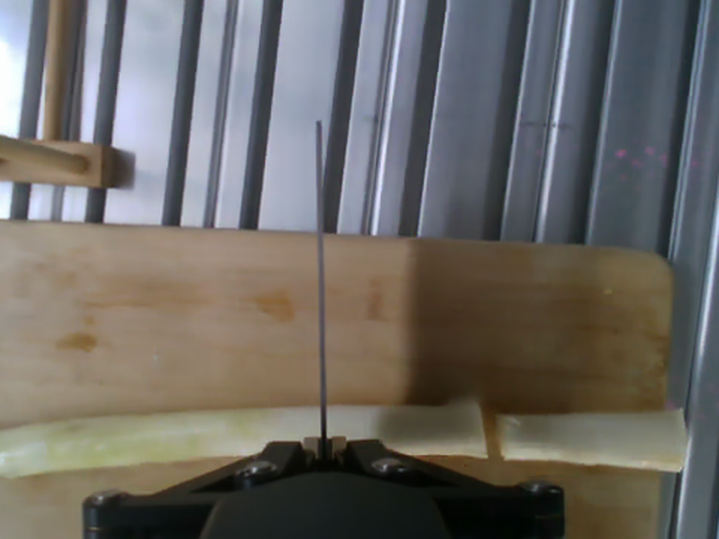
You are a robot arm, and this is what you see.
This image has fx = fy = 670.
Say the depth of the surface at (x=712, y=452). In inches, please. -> 12.7
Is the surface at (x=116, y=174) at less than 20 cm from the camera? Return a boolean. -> False
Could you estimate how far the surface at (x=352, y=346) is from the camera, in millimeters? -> 319
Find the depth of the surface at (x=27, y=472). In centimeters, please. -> 31.3
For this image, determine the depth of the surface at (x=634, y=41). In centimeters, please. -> 32.5
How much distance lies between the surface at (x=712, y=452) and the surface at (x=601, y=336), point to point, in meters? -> 0.078
